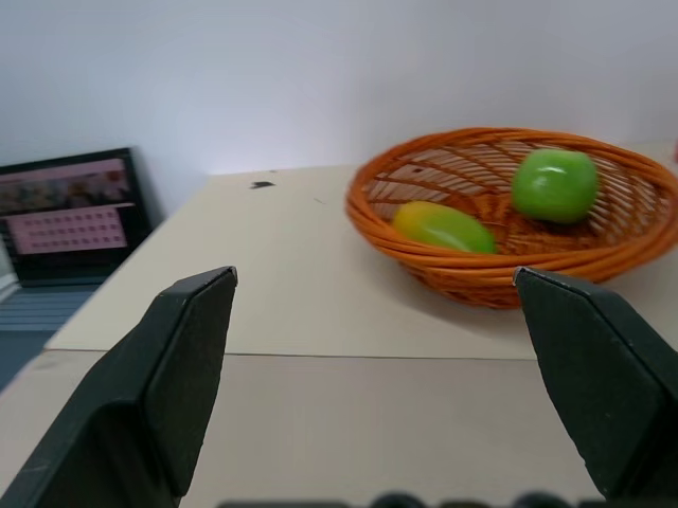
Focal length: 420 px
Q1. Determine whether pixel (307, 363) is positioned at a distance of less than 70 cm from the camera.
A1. yes

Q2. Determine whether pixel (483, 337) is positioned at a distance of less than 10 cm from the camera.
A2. no

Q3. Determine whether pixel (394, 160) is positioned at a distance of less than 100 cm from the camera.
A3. yes

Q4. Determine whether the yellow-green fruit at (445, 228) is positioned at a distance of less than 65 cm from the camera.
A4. yes

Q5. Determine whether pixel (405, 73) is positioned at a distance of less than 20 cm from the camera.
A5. no

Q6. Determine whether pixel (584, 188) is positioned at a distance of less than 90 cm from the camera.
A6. yes

